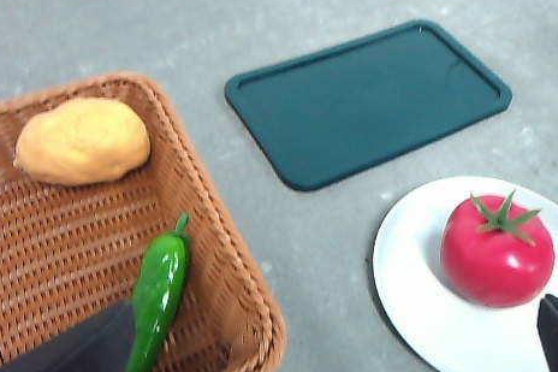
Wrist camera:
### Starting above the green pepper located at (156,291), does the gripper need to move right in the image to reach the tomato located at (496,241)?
yes

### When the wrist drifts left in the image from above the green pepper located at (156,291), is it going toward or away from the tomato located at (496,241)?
away from

